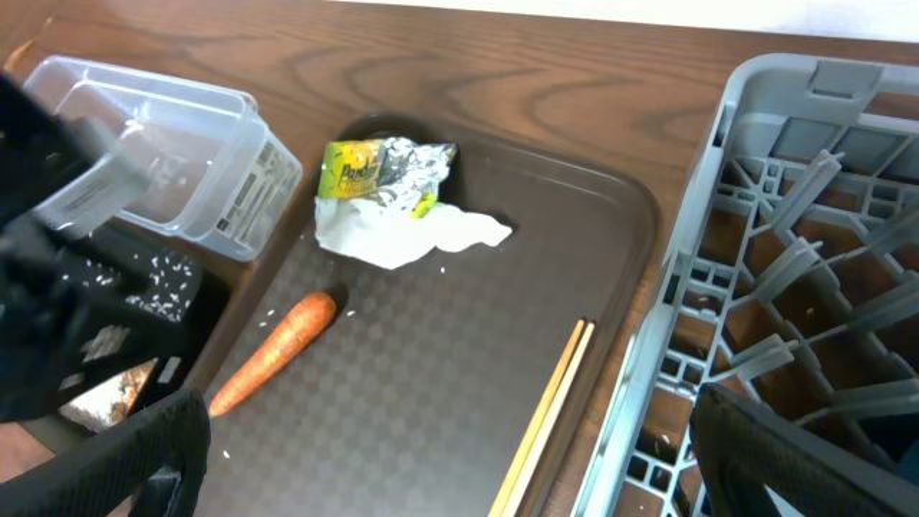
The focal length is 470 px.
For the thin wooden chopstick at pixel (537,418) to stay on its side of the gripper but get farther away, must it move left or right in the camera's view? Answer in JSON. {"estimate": "right"}
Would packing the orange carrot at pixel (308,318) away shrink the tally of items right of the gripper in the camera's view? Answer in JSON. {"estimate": "no"}
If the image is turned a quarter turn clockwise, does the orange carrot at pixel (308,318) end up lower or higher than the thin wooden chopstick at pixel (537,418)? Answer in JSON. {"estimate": "higher"}
